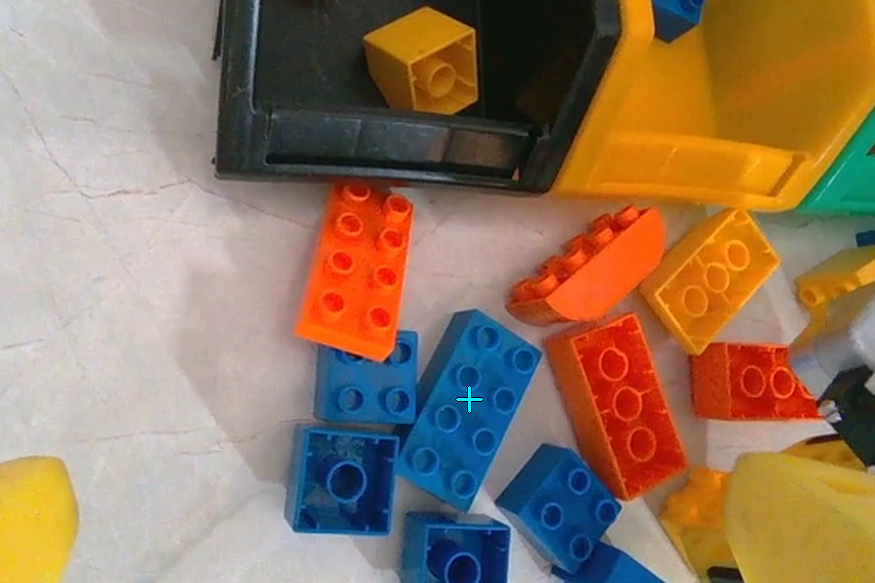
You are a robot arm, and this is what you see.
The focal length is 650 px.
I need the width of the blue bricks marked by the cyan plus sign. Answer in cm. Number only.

3.5

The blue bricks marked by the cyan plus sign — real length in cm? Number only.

6.4

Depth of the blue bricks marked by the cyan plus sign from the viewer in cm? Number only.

23.0

